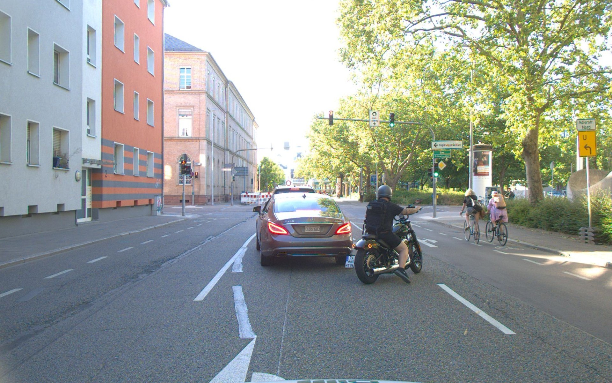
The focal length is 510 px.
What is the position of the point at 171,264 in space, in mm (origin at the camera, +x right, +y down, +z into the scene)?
(-2959, 1532, 10921)

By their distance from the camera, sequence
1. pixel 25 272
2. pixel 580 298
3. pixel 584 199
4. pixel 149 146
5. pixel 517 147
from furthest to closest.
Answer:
pixel 149 146 > pixel 517 147 > pixel 584 199 > pixel 25 272 > pixel 580 298

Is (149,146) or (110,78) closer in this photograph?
(110,78)

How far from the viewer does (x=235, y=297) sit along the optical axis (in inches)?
294

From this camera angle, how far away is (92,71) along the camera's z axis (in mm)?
20913

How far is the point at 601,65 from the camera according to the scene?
68.5 ft

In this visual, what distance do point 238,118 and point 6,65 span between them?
5678 cm

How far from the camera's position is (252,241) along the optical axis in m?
15.5

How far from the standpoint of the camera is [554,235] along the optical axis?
17.1 meters

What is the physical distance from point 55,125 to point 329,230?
12332 mm

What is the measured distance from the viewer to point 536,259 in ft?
39.5

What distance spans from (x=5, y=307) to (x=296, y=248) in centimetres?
463

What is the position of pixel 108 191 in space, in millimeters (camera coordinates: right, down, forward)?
(-8815, 104, 22387)

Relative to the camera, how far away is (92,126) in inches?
838

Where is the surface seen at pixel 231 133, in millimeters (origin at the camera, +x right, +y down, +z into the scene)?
(-9854, -6520, 63943)

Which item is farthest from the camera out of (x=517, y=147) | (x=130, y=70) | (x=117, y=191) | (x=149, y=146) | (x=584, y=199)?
(x=149, y=146)

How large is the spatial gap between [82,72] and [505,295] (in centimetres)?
1767

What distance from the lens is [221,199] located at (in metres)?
57.0

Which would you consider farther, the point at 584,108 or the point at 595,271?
the point at 584,108

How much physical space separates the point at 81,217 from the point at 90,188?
1351mm

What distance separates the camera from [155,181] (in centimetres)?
2960

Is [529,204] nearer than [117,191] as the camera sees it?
Yes

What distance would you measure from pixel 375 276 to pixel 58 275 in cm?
589
